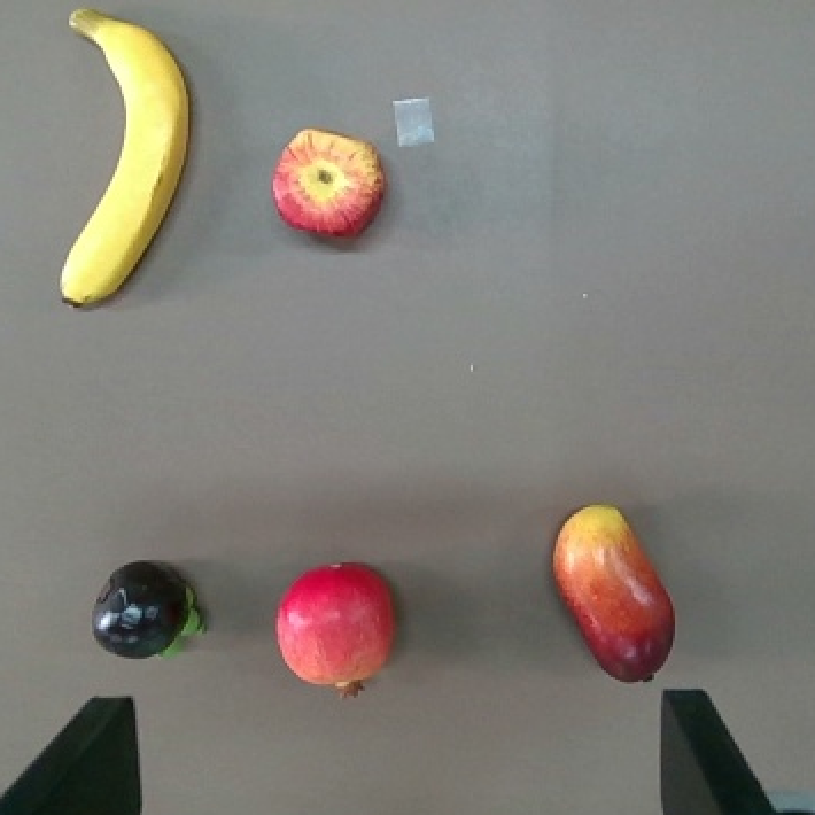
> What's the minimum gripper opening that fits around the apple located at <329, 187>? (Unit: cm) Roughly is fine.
Best guess: 7 cm.
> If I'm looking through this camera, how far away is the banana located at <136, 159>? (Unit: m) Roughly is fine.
It's roughly 0.56 m from the lens.
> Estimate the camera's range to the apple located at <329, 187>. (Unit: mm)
Estimated at 541 mm.
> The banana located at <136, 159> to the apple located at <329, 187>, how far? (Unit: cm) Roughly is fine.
My estimate is 13 cm.
